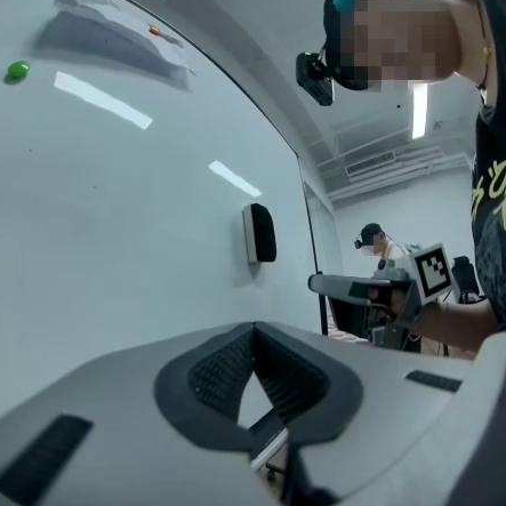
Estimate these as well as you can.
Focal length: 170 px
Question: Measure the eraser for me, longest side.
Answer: I make the eraser about 10.8 cm.

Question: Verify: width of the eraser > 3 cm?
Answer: Yes.

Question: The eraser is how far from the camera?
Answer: About 29.7 cm.

